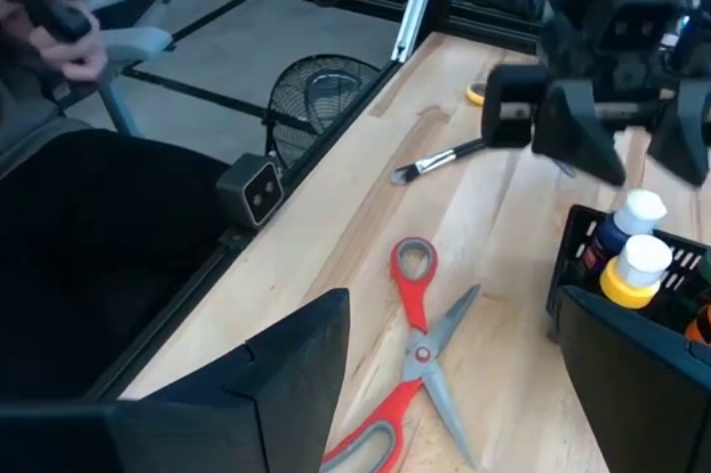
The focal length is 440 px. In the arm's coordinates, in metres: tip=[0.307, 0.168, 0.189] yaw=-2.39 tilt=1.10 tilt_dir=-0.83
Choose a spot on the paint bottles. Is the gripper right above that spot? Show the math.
Paint bottles: pixel (691, 285)
Going straight down, the gripper lands: below the image
Gap right in the image ≈ 0.181 m
Gap up in the image ≈ 0.121 m
Image right, in the arm's axes = (cos(yaw), sin(yaw)) = (cos(-2.39), sin(-2.39)) = (-0.731, -0.683)
Image up, in the arm's axes = (-sin(yaw), cos(yaw)) = (0.683, -0.731)
Move = gap right × image right + gap up × image up = 0.181 × (-0.731, -0.683) + 0.121 × (0.683, -0.731) = (-0.050, -0.212) m
Goal = tip + move = (0.307, 0.168) + (-0.050, -0.212) = (0.257, -0.044) m
Distance to move = √((-0.050)² + (-0.212)²) = 0.218 m
Lined up (within 0.02 m)? 0.218 ≥ 0.02, so no
